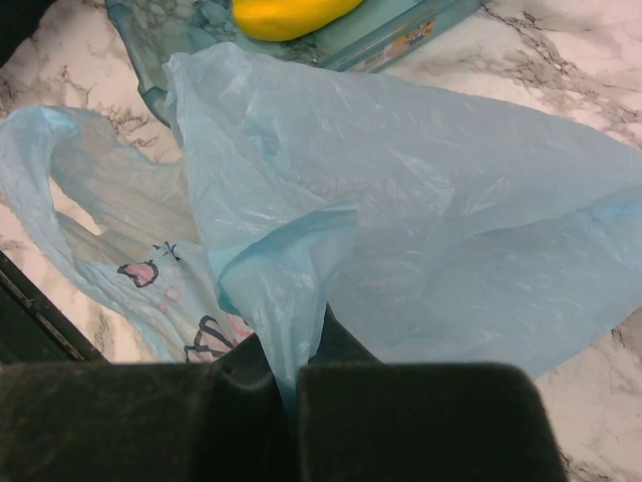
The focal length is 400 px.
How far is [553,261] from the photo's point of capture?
0.268 meters

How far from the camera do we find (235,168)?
5.52 inches

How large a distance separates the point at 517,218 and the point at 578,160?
57 millimetres

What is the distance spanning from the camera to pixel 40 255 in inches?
17.53

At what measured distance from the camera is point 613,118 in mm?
324

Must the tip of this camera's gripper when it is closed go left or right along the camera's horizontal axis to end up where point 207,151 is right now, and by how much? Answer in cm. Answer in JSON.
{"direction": "left", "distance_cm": 3.7}

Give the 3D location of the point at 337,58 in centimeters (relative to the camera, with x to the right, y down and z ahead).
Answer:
(1.1, -14.0, 29.9)

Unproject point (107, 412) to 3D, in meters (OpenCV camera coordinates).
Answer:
(-0.017, 0.014, 0.031)

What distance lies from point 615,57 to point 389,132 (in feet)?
0.841

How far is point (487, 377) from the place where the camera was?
0.033 meters

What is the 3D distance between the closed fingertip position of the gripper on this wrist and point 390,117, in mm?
125

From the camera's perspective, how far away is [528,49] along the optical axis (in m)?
0.347

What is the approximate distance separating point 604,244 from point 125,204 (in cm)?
36.0

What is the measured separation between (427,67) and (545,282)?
0.728 ft

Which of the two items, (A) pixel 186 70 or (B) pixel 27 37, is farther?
(B) pixel 27 37

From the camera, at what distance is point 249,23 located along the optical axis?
38.1 cm

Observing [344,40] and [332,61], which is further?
[344,40]

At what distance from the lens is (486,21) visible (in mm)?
359

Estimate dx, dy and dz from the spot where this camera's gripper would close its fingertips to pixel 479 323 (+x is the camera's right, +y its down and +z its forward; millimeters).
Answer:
(107, 32, 104)

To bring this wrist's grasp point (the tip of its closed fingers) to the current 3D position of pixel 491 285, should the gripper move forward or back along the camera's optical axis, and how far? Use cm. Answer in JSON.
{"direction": "forward", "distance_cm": 10.7}

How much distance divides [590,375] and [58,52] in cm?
65.4

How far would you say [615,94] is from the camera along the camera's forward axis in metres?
0.326

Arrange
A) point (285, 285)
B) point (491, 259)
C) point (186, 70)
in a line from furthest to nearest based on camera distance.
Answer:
1. point (491, 259)
2. point (186, 70)
3. point (285, 285)

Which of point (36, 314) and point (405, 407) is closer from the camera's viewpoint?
point (405, 407)

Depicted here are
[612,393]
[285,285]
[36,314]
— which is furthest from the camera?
[36,314]

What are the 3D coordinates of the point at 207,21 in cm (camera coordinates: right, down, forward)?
(-12.9, -24.5, 43.1)

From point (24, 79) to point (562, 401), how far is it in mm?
673
